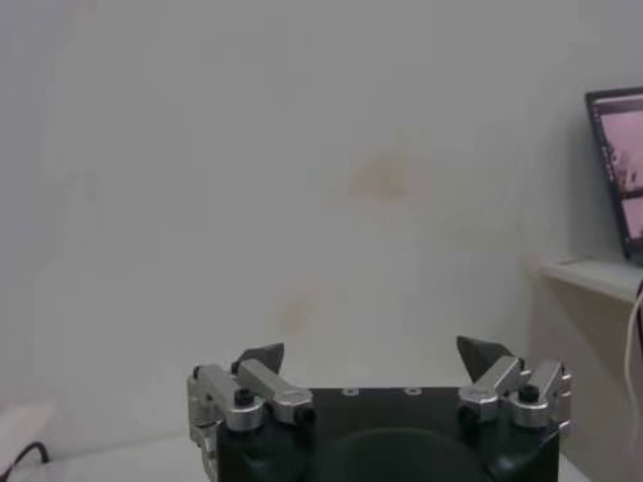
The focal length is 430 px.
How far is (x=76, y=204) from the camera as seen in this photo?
0.60 m

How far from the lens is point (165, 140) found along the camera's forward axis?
60.4 cm

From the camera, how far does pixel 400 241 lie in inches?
26.15

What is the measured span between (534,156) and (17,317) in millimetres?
793

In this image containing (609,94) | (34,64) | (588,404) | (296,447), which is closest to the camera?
(296,447)

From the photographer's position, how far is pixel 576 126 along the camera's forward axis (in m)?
0.69

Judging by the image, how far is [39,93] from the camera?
1.891 ft

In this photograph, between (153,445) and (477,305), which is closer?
(153,445)

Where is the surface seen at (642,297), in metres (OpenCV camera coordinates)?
(0.373, 0.066, 0.472)

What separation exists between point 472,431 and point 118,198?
57.7 cm

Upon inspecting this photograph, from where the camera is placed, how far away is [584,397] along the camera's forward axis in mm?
740

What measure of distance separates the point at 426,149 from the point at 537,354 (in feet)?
1.32

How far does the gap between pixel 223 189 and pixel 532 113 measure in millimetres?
498

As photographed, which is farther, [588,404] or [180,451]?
[588,404]

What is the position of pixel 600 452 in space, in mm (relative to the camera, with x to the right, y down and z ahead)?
(518, 392, 752)

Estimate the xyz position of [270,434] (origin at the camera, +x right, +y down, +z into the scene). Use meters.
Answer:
(-0.017, 0.064, 0.144)

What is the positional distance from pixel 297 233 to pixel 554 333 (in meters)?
0.48

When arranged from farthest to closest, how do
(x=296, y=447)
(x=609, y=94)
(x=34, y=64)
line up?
(x=609, y=94), (x=34, y=64), (x=296, y=447)

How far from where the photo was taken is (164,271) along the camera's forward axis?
621mm

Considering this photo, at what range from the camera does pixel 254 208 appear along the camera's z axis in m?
0.63

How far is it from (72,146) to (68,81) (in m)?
0.08

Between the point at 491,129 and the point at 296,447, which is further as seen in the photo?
the point at 491,129

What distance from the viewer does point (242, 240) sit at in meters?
0.63
